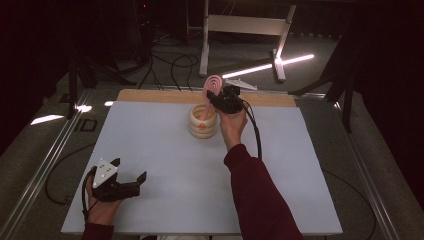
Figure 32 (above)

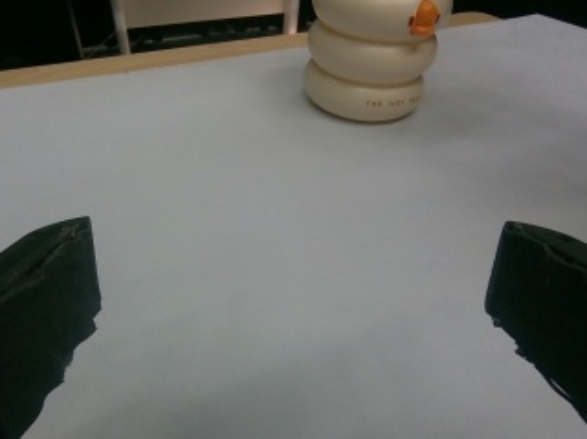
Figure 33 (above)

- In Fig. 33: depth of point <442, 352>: 7.3 inches
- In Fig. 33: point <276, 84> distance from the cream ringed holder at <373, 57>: 4.2 inches
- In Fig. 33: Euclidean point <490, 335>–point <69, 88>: 14.3 inches
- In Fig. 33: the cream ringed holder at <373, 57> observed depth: 11.6 inches
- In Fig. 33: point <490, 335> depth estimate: 7.7 inches
